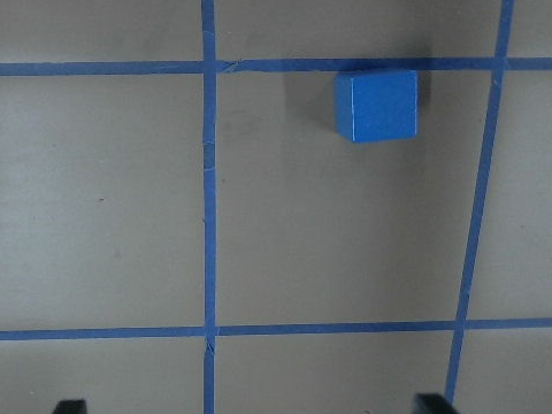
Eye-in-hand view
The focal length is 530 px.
Tell me how wide the blue block is. Give it in centimetres. -> 6.2 cm.
what depth is the blue block at
Give it in centimetres. -> 39.1 cm.
